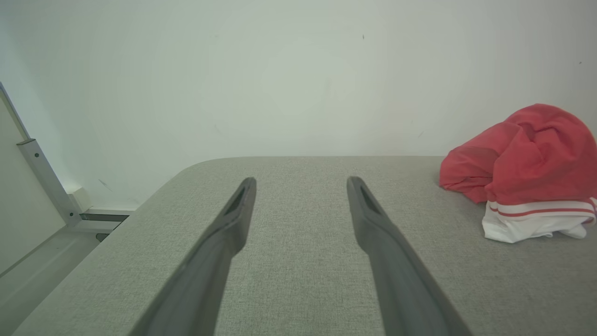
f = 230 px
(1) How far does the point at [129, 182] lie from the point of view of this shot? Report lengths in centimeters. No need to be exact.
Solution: 78
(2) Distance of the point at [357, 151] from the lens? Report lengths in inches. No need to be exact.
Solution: 27
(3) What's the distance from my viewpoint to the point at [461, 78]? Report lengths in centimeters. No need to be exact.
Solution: 58
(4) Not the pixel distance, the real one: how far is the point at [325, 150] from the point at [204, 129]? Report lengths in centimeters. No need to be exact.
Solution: 37
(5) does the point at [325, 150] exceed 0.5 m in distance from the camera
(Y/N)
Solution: Y
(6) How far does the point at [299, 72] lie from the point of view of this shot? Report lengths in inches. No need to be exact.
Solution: 23
